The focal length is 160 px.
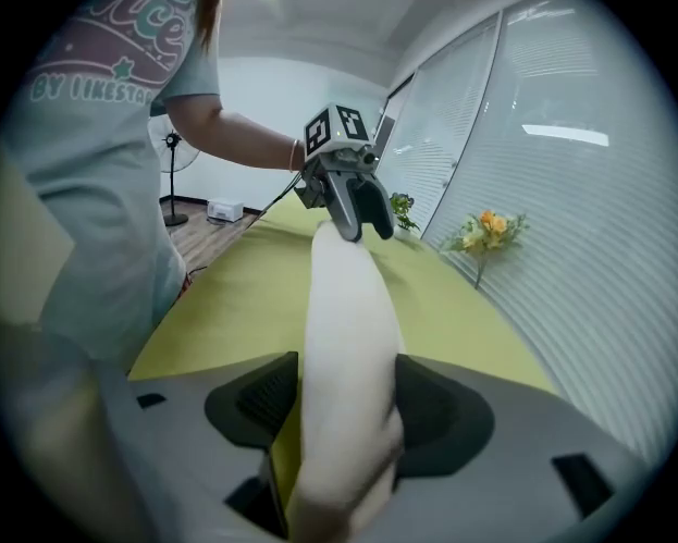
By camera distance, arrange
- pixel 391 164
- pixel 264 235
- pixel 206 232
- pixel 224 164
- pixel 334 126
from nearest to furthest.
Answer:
1. pixel 334 126
2. pixel 264 235
3. pixel 391 164
4. pixel 206 232
5. pixel 224 164

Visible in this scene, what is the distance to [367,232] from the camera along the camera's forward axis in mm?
482

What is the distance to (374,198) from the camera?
238 millimetres

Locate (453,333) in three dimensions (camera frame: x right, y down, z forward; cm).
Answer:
(16.7, 9.0, 20.1)

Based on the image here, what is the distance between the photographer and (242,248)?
215 millimetres

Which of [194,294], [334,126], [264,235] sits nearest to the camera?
[194,294]

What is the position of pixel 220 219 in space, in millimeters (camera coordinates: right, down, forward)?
(-1706, -755, 2005)

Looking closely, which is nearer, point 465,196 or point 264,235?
point 264,235

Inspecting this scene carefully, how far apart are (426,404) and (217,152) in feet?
1.330

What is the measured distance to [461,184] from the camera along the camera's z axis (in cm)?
51.4

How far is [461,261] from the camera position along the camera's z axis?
47.8 cm

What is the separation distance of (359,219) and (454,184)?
2.128ft

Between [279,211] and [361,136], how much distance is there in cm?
29.0

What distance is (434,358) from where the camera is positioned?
0.154 metres

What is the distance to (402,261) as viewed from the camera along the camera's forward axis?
1.211 feet

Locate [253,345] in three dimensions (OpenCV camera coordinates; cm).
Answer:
(-6.8, 5.8, 11.3)

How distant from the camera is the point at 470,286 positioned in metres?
0.405

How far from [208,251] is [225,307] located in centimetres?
173.9

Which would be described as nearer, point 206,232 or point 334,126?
point 334,126

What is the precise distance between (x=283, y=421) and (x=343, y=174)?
0.848 ft

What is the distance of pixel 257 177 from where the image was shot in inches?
84.37

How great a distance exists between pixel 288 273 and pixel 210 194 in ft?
10.158

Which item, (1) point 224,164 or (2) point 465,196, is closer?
(2) point 465,196
